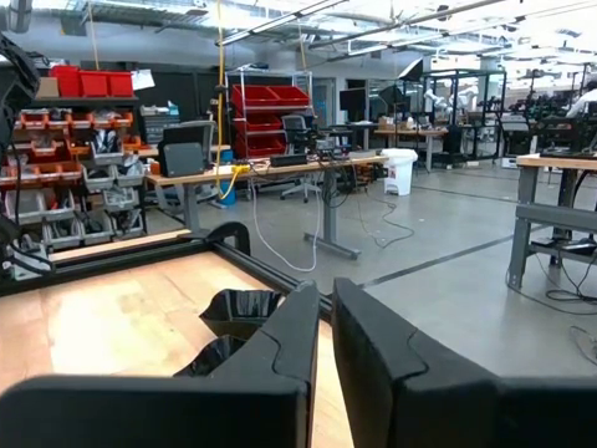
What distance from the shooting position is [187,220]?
269.6cm

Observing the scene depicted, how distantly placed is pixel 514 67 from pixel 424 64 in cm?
114.2

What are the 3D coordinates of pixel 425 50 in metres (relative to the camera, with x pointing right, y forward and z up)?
(1.694, 5.399, 2.310)

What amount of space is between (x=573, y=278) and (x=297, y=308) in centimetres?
309.6

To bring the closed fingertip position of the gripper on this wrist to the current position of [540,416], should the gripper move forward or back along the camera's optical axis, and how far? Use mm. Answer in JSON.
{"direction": "back", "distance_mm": 74}

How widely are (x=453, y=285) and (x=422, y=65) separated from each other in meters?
3.744

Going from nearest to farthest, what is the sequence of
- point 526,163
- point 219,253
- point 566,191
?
point 219,253, point 526,163, point 566,191

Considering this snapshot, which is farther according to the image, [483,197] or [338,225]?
[483,197]

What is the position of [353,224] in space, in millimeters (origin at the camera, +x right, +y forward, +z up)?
(523, 3846, -6)

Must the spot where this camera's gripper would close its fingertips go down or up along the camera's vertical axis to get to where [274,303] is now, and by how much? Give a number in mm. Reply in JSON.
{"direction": "down", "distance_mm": 78}

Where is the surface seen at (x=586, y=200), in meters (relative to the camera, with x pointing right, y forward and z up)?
(1.905, 2.713, 0.152)

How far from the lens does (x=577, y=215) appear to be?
2251 mm

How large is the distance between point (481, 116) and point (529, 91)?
1.976ft

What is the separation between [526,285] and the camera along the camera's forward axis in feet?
8.346

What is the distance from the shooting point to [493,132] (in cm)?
561.3

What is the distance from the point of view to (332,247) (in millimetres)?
3162

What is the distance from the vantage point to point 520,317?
7.119 ft

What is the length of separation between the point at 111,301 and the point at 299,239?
2879 millimetres

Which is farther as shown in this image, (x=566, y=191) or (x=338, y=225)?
(x=338, y=225)

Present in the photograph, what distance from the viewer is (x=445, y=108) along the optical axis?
217.87 inches

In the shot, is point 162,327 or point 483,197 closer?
point 162,327

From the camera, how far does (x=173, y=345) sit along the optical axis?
460 mm

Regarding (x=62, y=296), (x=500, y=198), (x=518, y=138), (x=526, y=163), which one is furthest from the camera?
(x=518, y=138)

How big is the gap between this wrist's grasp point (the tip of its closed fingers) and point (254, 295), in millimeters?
411

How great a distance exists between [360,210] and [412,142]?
2.030 m

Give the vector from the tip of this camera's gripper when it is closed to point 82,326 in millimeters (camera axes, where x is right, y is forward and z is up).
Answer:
(-286, 395, -114)

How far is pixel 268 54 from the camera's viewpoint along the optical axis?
5.236 meters
